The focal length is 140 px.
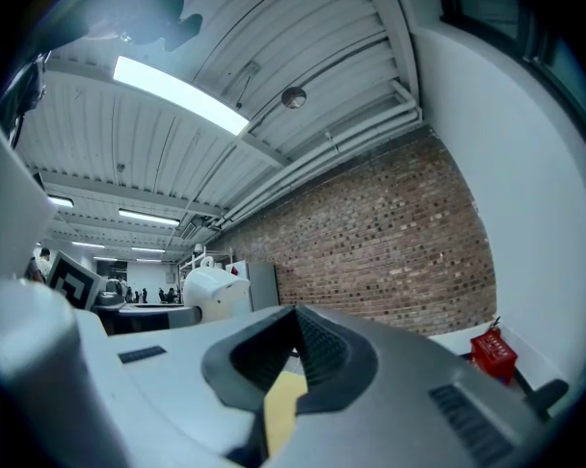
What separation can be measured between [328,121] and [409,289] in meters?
1.990

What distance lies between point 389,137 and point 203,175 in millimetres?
2554

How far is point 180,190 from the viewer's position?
2.089m

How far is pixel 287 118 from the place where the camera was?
134.9 cm

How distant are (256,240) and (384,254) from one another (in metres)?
1.969

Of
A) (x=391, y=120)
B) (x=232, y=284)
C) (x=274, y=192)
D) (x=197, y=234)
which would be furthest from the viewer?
(x=197, y=234)

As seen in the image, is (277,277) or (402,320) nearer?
(402,320)

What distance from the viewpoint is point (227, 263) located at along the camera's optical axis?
302.9 cm

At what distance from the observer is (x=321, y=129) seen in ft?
5.006

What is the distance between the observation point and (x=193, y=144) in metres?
1.384

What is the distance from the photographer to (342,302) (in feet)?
4.915

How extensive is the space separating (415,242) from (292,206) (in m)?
1.595

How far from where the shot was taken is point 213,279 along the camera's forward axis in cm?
18.9

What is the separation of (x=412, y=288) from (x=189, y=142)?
283.8cm

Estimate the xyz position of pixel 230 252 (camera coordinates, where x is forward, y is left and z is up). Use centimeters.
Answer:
(286.3, 127.7, -38.8)

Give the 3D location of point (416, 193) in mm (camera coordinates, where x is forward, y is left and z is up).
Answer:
(1144, -1219, 403)

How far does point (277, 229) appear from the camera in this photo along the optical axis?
88.65 inches

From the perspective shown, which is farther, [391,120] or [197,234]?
[197,234]

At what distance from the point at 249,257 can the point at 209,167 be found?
1645 millimetres

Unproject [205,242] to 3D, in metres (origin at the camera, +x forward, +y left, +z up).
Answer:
(3.910, 2.546, -0.243)

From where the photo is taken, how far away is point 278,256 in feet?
7.122

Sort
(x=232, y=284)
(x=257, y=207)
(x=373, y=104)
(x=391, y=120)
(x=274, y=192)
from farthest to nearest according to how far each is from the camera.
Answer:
(x=257, y=207) → (x=274, y=192) → (x=373, y=104) → (x=391, y=120) → (x=232, y=284)

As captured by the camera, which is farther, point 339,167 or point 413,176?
point 339,167
